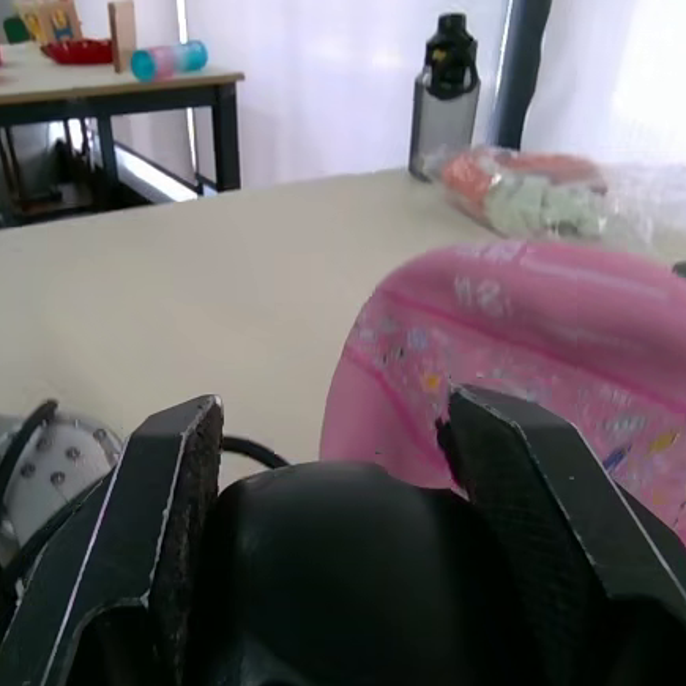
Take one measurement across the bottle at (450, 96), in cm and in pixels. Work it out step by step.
Actual size ≈ 8.2 cm
Opposite edges: (416, 94), (477, 99)
Size in pixels = sqrt((477 - 416)^2 + (99 - 94)^2) = 61 px
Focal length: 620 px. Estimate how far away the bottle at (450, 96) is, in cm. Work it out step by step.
Distance = focal length * actual size / size in pixels = 620 * 8.2 / 61 = 83.3 cm
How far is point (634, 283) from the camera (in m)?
0.234
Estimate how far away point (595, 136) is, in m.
0.916
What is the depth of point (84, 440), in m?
0.261
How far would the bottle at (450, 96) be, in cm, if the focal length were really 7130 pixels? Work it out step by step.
Distance = focal length * actual size / size in pixels = 7130 * 8.2 / 61 = 958.5 cm
